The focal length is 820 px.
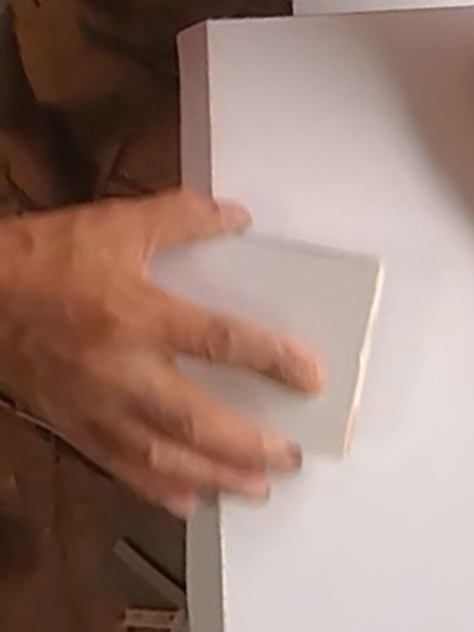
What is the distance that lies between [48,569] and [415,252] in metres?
0.941

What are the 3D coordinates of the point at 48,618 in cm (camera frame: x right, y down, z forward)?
(-25.0, 39.0, 116.8)

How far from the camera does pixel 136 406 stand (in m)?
0.331

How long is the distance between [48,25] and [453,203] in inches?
40.47

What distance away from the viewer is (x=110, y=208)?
0.343m

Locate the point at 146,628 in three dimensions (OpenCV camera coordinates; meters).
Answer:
(-0.119, 0.399, 1.157)

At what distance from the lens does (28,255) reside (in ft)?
1.081

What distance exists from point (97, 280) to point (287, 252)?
8.1cm

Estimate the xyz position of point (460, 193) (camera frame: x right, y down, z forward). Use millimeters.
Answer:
(103, -58, 375)

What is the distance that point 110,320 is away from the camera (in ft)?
1.059

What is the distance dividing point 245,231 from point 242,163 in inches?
1.77

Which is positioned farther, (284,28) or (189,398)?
(284,28)

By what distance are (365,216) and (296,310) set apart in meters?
0.067

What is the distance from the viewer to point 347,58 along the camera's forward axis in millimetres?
383

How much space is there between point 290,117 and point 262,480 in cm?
16.6

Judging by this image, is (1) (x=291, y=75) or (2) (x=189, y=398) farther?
(1) (x=291, y=75)

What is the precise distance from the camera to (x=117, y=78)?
1258mm

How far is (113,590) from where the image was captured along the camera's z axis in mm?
1172

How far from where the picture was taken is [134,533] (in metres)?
1.175

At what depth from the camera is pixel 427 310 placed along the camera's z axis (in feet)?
1.228
